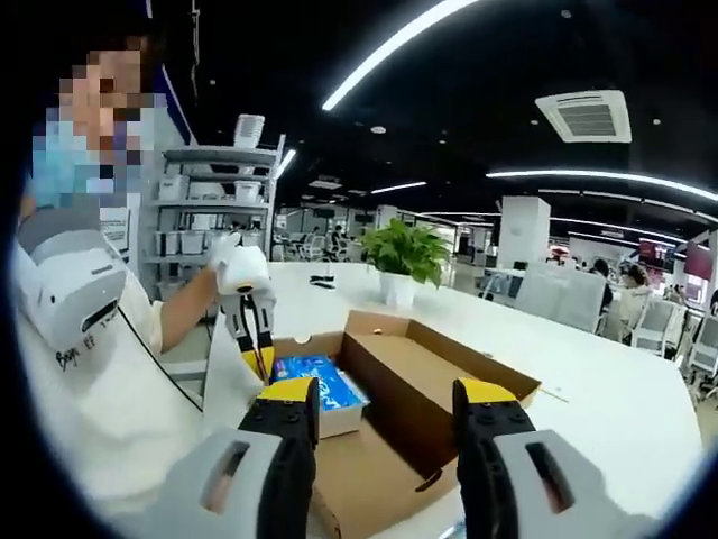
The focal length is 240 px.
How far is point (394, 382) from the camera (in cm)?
28.7
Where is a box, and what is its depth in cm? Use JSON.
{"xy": [383, 472], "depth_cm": 20.6}
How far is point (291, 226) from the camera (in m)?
5.42
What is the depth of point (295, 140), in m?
3.52
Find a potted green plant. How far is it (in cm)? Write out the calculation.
Location: (407, 255)
Edges: (380, 271), (444, 244)
Size in pixels = sqrt((444 - 380)**2 + (271 - 244)**2) = 69 px
Physical size ~ 26.1 cm
Distance = focal length * physical size / size in pixels = 240 * 26.1 / 69 = 90.8 cm
